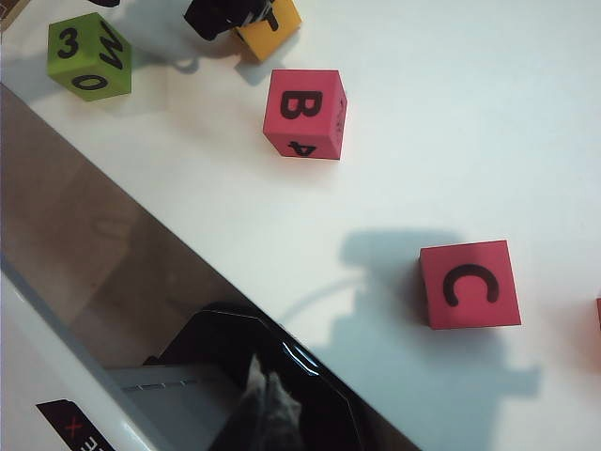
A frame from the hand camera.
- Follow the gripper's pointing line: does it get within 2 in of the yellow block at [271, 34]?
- yes
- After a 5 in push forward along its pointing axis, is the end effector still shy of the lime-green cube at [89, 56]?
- yes
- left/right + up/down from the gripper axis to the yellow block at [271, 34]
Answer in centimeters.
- It's 2.7 cm to the left and 2.9 cm up in the gripper's frame.
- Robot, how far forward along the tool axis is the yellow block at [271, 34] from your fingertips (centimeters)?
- About 32.9 cm.
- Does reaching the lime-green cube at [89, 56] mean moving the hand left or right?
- Pretty sure it's left.
